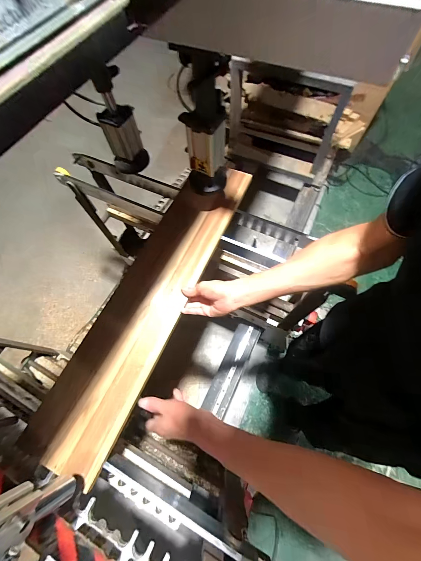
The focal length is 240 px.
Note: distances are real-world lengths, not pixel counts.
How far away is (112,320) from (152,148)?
6.616 feet

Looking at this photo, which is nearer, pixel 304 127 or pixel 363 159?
pixel 304 127

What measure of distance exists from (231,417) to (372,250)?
3.895 ft

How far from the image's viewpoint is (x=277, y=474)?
0.976ft

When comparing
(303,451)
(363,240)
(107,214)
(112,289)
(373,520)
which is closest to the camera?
(373,520)

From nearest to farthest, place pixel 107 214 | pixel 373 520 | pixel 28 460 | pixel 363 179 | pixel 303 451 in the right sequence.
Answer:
pixel 373 520 < pixel 303 451 < pixel 28 460 < pixel 107 214 < pixel 363 179

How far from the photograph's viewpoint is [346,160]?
6.777 ft

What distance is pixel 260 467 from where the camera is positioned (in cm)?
31.0

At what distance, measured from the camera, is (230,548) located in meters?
0.401

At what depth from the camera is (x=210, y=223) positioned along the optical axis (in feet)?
2.067

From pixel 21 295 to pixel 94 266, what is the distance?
50.8cm

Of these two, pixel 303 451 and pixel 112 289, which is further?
pixel 112 289

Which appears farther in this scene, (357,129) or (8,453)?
(357,129)

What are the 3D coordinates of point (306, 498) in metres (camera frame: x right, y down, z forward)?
(0.107, 0.241, 0.265)

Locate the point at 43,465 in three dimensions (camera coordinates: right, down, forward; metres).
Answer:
(-0.307, 0.340, 0.438)

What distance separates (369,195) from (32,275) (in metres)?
2.609

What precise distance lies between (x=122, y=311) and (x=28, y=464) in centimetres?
32.2

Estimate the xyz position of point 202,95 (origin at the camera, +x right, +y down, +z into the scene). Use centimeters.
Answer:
(-1.6, -34.3, 44.2)

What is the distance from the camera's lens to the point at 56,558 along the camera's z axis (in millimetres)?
304

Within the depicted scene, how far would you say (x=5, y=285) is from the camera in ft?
5.324

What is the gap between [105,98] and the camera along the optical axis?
1.776 feet

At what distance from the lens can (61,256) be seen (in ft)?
5.923

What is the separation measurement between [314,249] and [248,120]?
1.716m
